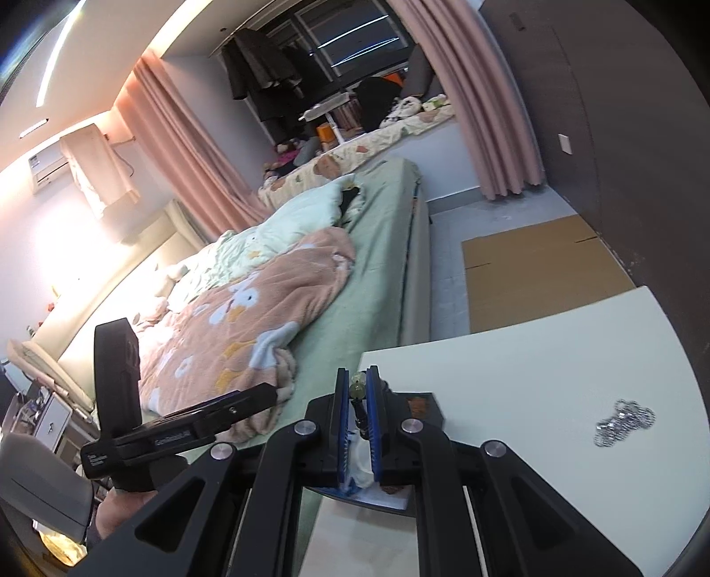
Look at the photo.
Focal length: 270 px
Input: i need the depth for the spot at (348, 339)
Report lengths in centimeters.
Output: around 46.8 cm
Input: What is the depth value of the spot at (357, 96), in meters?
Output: around 1.548 m
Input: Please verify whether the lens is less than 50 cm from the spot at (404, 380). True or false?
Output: true
